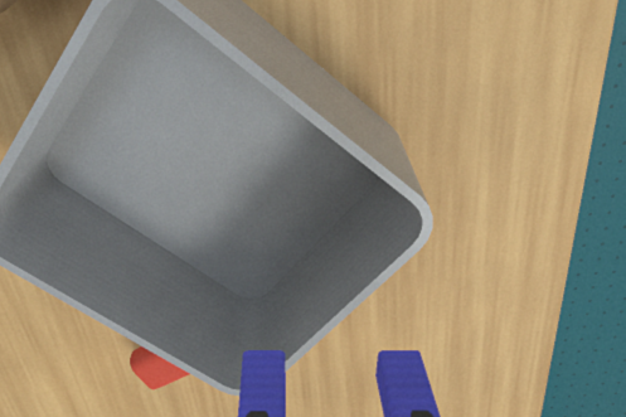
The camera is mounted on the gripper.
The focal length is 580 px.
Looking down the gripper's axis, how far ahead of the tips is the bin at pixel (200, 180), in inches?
Around 6.4 inches to go.
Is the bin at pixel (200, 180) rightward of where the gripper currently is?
no
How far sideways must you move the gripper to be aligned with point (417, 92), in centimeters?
I'd say 4.9 centimeters right.
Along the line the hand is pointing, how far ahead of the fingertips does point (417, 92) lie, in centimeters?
I'd say 16.2 centimeters.
